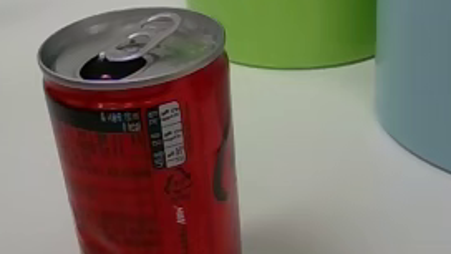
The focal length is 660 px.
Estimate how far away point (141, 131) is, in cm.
16.4
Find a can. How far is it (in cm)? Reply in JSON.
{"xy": [146, 180], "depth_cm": 17.1}
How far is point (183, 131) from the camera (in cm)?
16.7
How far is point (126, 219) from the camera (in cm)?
17.9
